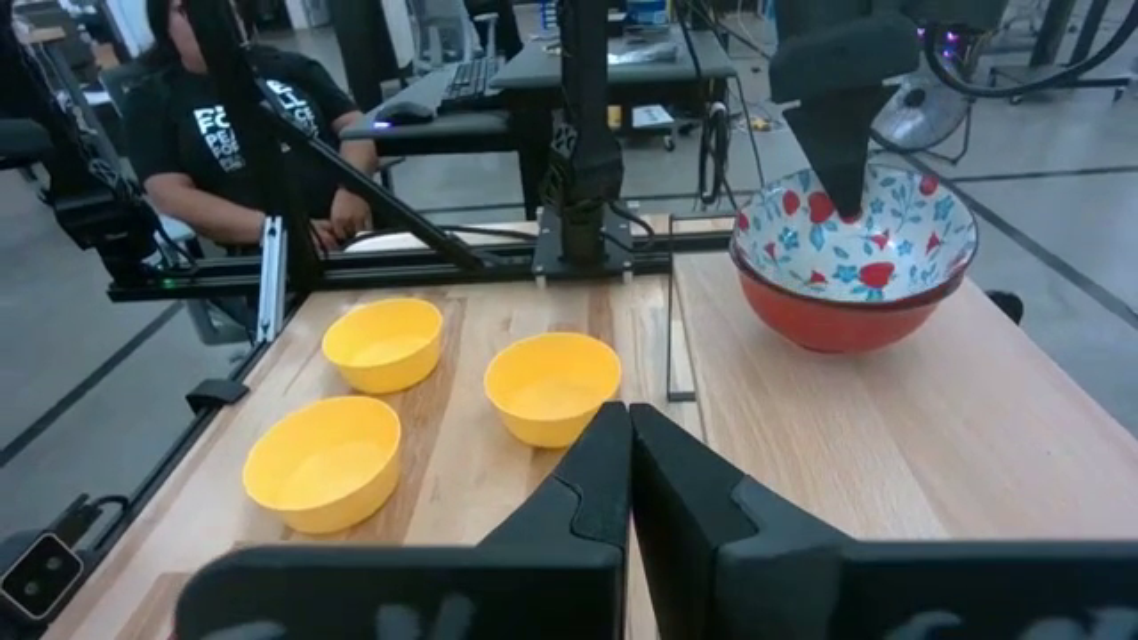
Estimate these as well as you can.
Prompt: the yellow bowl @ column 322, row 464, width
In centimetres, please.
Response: ~11.8 centimetres.

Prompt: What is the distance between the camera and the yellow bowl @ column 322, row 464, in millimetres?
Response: ~485 millimetres.

